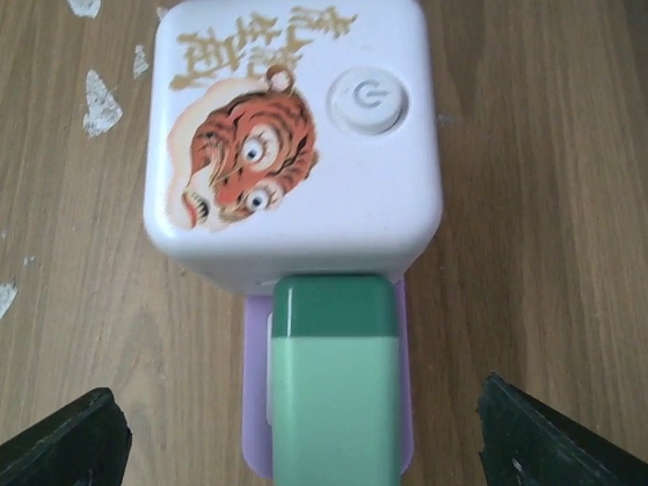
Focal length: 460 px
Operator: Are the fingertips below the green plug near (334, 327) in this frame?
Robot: Yes.
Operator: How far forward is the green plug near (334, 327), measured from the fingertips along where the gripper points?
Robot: 0.2 in.
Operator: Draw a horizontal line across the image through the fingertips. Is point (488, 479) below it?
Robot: Yes.
